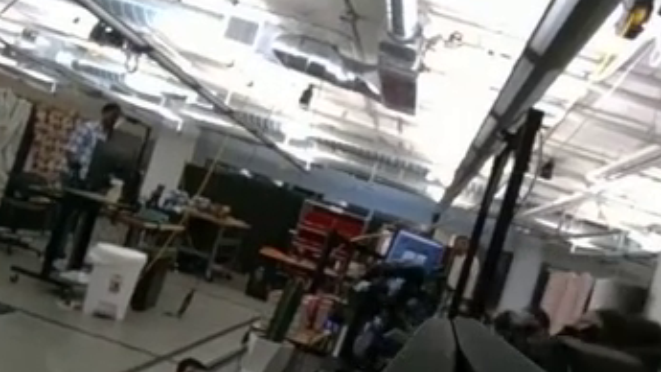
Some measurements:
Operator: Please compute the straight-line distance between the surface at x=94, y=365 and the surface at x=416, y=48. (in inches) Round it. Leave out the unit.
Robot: 131
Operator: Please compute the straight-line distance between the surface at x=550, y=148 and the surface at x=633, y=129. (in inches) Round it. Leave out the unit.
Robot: 33
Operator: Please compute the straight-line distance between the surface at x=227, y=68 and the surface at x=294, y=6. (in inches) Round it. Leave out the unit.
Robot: 50
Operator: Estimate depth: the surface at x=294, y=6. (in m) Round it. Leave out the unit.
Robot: 5.53
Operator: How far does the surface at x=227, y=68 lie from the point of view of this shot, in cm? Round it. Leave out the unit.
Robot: 653
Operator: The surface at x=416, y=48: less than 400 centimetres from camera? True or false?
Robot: false
